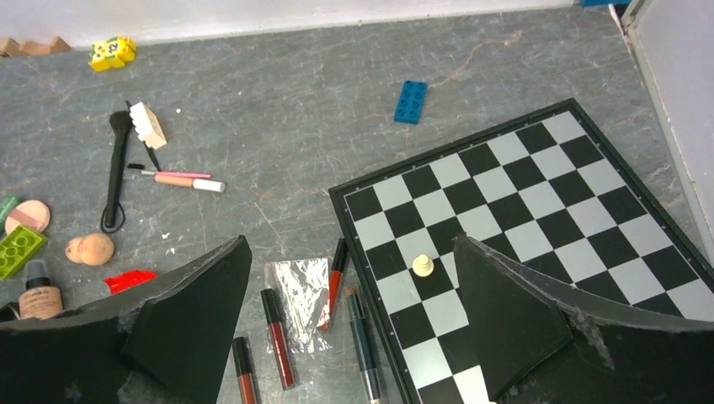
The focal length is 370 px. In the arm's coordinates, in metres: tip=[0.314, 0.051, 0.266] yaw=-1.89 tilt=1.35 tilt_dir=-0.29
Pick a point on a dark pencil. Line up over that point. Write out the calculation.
Dark pencil: pixel (363, 345)
Going straight down, the gripper lands at: (389, 325)
Gap right in the picture ≈ -0.027 m
Gap up in the picture ≈ -0.017 m
Picture right, in the arm's axes = (cos(yaw), sin(yaw)) = (cos(-1.89), sin(-1.89)) = (-0.314, -0.949)
Picture up, in the arm's axes = (-sin(yaw), cos(yaw)) = (0.949, -0.314)
Move = gap right × picture right + gap up × picture up = -0.027 × (-0.314, -0.949) + (-0.017) × (0.949, -0.314) = (-0.008, 0.031) m
New position = tip + move = (0.314, 0.051) + (-0.008, 0.031) = (0.306, 0.082) m
Distance to move = √((-0.008)² + 0.031²) = 0.032 m
Lined up before moving (within 0.02 m)? 0.032 ≥ 0.02, so no
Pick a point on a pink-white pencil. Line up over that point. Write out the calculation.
Pink-white pencil: pixel (182, 178)
Going straight down, the gripper lands at: (389, 325)
Gap right in the picture ≈ -0.267 m
Gap up in the picture ≈ 0.193 m
Picture right, in the arm's axes = (cos(yaw), sin(yaw)) = (cos(-1.89), sin(-1.89)) = (-0.314, -0.949)
Picture up, in the arm's axes = (-sin(yaw), cos(yaw)) = (0.949, -0.314)
Move = gap right × picture right + gap up × picture up = -0.267 × (-0.314, -0.949) + 0.193 × (0.949, -0.314) = (0.267, 0.193) m
New position = tip + move = (0.314, 0.051) + (0.267, 0.193) = (0.581, 0.244) m
Distance to move = √(0.267² + 0.193²) = 0.329 m
Lined up before moving (within 0.02 m)? 0.329 ≥ 0.02, so no
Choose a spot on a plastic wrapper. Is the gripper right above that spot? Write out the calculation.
Plastic wrapper: pixel (303, 298)
Going straight down, the gripper lands at: (389, 325)
Gap right in the picture ≈ -0.089 m
Gap up in the picture ≈ 0.030 m
Picture right, in the arm's axes = (cos(yaw), sin(yaw)) = (cos(-1.89), sin(-1.89)) = (-0.314, -0.949)
Picture up, in the arm's axes = (-sin(yaw), cos(yaw)) = (0.949, -0.314)
Move = gap right × picture right + gap up × picture up = -0.089 × (-0.314, -0.949) + 0.030 × (0.949, -0.314) = (0.056, 0.075) m
New position = tip + move = (0.314, 0.051) + (0.056, 0.075) = (0.370, 0.126) m
Distance to move = √(0.056² + 0.075²) = 0.094 m
Lined up (within 0.02 m)? 0.094 ≥ 0.02, so no
